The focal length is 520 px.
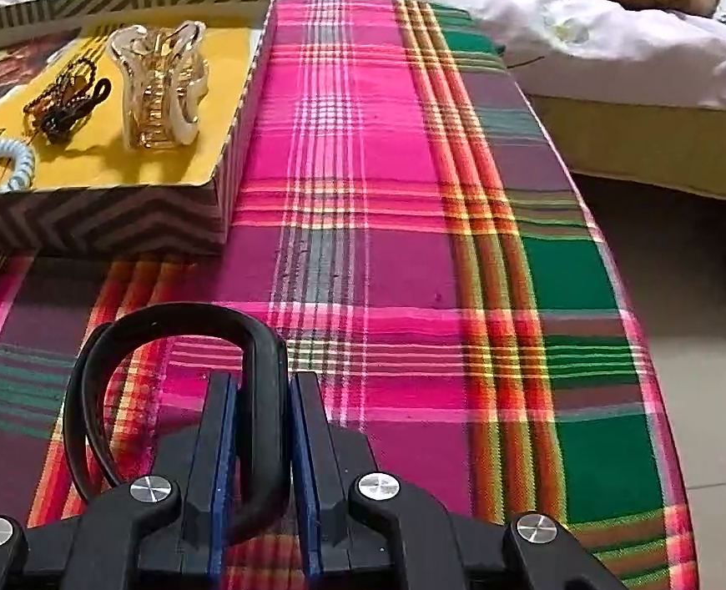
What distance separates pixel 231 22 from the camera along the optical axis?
0.310 metres

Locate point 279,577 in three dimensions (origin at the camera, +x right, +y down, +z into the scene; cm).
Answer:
(-1.9, 7.5, 12.0)

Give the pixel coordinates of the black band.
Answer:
(177,343)

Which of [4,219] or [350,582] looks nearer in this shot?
[350,582]

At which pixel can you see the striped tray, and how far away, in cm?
(11, 226), 16.4 cm

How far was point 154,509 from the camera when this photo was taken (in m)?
0.068

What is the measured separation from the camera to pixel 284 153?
0.744 feet

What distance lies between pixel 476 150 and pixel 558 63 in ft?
1.414

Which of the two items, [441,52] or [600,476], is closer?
[600,476]

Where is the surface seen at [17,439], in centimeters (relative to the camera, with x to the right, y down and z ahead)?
(-10.6, 4.9, 13.1)

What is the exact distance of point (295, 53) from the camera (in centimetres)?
29.0

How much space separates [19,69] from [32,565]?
1.126 ft

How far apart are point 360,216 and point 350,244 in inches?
0.63

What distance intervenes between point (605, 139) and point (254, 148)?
596mm

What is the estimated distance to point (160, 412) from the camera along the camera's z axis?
0.145 meters

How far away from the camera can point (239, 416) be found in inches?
4.16

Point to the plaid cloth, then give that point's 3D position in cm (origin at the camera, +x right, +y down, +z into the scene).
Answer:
[429,217], at (2.8, -3.1, 20.8)

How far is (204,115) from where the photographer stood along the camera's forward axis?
0.777ft

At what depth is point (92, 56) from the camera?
0.911ft

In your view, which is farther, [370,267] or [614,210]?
[614,210]
